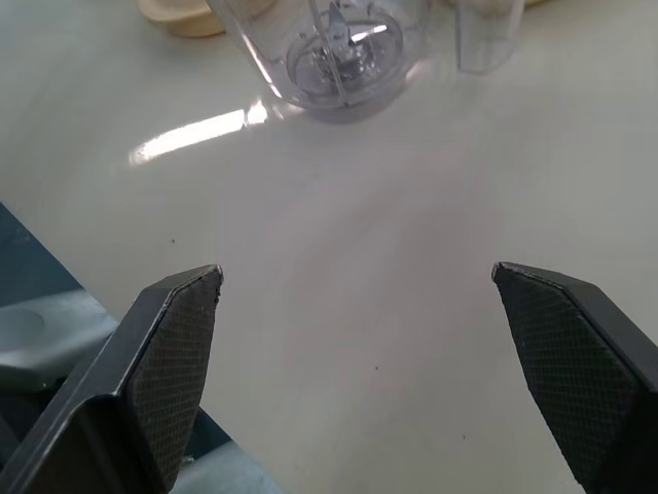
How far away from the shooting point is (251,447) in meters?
0.190

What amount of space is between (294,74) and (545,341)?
253mm

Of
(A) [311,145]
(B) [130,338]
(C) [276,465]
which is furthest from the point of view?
(A) [311,145]

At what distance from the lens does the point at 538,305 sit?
0.083m

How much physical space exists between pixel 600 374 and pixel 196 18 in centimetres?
33.8

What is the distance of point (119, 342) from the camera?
63mm

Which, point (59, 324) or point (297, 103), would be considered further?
point (59, 324)

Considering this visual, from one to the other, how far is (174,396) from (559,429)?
7.1 cm

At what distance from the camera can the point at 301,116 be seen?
10.49 inches

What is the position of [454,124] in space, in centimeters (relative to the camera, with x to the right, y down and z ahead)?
(7.5, -7.0, 23.3)

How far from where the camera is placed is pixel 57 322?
1.336 ft

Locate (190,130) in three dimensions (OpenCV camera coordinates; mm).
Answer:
(-98, -82, 290)

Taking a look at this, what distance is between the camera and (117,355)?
60mm

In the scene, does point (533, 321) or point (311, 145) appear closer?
point (533, 321)

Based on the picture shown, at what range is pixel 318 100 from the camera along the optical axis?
0.267 meters

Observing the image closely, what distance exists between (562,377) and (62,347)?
0.452 meters

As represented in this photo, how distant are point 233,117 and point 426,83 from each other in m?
0.131

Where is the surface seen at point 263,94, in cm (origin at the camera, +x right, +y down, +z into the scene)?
(-4.4, -10.5, 28.3)

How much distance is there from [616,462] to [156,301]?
0.079m

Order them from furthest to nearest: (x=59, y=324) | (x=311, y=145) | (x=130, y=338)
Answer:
(x=59, y=324), (x=311, y=145), (x=130, y=338)

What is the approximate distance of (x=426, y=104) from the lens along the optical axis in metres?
0.244

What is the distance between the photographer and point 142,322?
6.7 cm

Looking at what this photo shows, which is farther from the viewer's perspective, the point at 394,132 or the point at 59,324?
the point at 59,324
